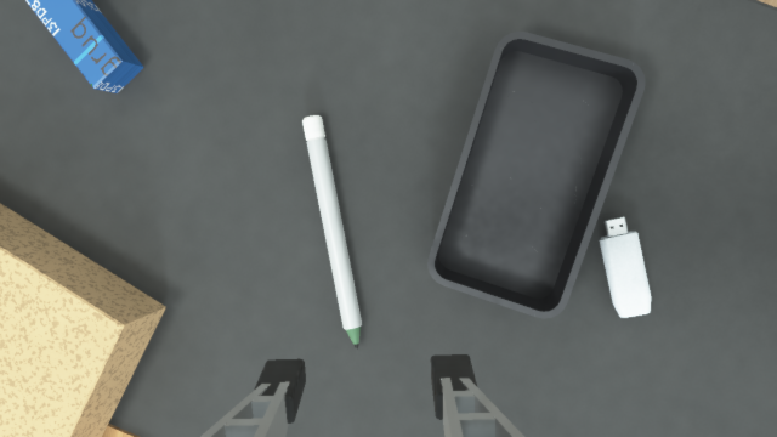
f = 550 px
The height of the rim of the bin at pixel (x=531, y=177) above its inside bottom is 2.2 cm.
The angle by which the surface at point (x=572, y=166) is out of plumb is 90 deg.
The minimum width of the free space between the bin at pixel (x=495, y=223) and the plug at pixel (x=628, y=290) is 0.7 cm.
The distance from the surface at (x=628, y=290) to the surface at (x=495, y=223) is 5.9 cm.
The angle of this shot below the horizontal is 79 deg.
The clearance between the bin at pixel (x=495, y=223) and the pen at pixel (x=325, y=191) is 3.6 cm.
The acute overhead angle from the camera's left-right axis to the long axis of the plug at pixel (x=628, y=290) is 77 deg.
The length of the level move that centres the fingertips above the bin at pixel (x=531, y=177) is 6.8 cm.
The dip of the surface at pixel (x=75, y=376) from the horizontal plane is 0 deg.
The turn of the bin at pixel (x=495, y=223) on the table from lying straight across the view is 73 deg.
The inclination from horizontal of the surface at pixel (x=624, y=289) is 1 deg.
